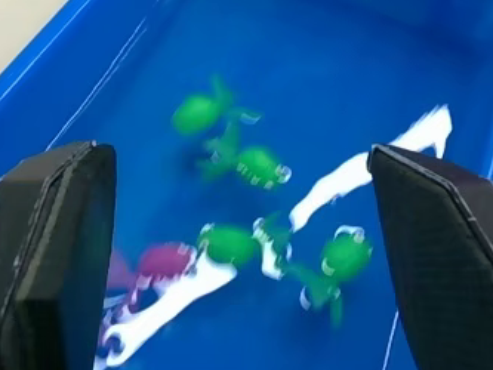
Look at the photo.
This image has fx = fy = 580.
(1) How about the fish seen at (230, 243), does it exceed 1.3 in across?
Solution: no
